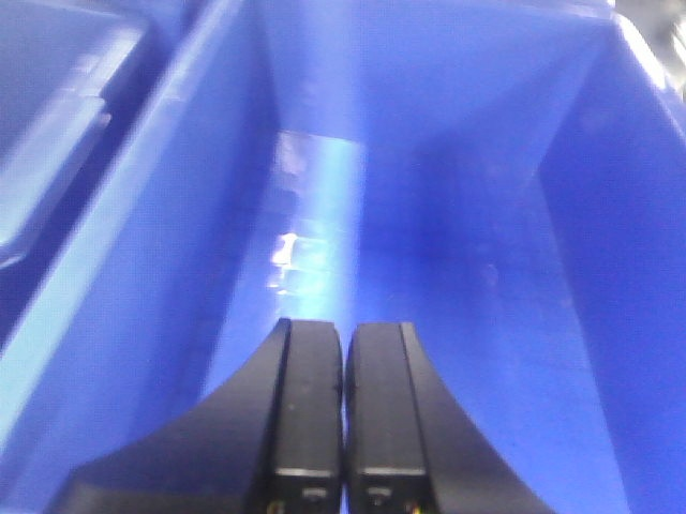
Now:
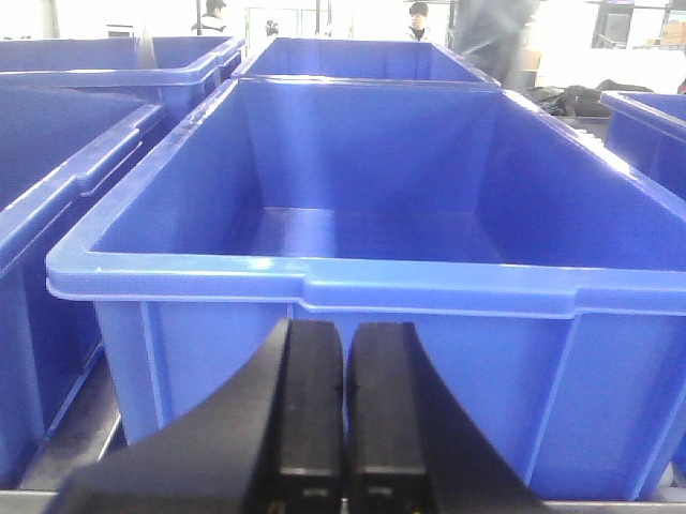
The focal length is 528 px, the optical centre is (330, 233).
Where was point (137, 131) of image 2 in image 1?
[102, 100]
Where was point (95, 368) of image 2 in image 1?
hidden
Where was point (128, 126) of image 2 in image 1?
[88, 93]
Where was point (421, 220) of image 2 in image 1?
[469, 173]
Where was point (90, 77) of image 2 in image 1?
out of view
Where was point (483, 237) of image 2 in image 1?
[541, 211]
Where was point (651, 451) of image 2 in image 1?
out of view
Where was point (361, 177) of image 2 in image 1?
[404, 111]
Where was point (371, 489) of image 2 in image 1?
on the gripper
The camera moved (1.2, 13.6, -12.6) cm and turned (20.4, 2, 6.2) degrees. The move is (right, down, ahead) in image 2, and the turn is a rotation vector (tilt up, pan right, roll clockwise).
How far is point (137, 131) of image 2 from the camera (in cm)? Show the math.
Same point in image 1: (102, 100)
Lens distortion: small
Without the rotation = (102, 100) rotated by (-20.4, -2, -6.2) degrees = (81, 316)
Disparity in y = 316 - 131 = 185 px
Pixels from centre = 316 - 233 = 83 px
Depth = (focal length × move down - pixels from centre × move ahead) / disparity = (528 × 13.6 - 83 × (-12.6)) / 185 = (7180.8 - (-1045.8)) / 185 = 8226.6 / 185 = 44.5 cm
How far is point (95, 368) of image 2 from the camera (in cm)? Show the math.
Same point in image 1: hidden, so can't triangulate
Estimated depth ≈ 39.2 cm
